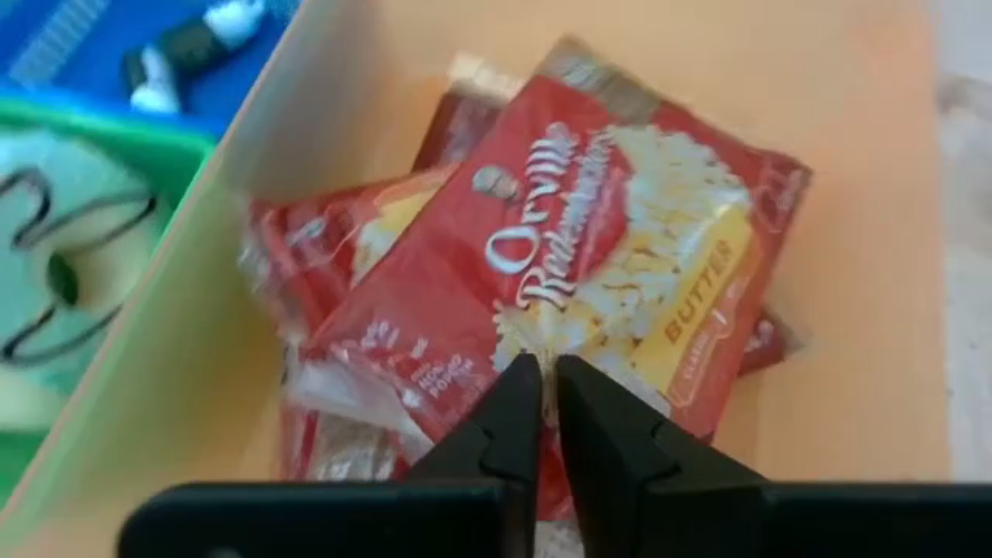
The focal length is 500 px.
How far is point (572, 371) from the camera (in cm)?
9.6
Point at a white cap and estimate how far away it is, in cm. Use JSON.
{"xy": [242, 24], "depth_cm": 22.4}
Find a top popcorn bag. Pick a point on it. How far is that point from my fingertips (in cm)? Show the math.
Where the fingertips would meet: at (546, 372), depth ≈ 11.0 cm
Top popcorn bag: at (586, 248), depth ≈ 13.6 cm
Forward = object depth − fingertip depth = 13.6 − 11.0 = 2.6 cm
Right of the fingertips ≈ 1.3 cm
Down from the fingertips ≈ -2.9 cm
Distance = √(forward² + right² + down²) = √(2.6² + 1.3² + (-2.9)²) = 4.1 cm
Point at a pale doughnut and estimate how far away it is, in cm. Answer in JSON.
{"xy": [81, 211], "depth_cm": 13.9}
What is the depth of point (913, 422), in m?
0.167
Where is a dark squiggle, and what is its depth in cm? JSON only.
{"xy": [36, 231], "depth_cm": 12.7}
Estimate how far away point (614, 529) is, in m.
0.071
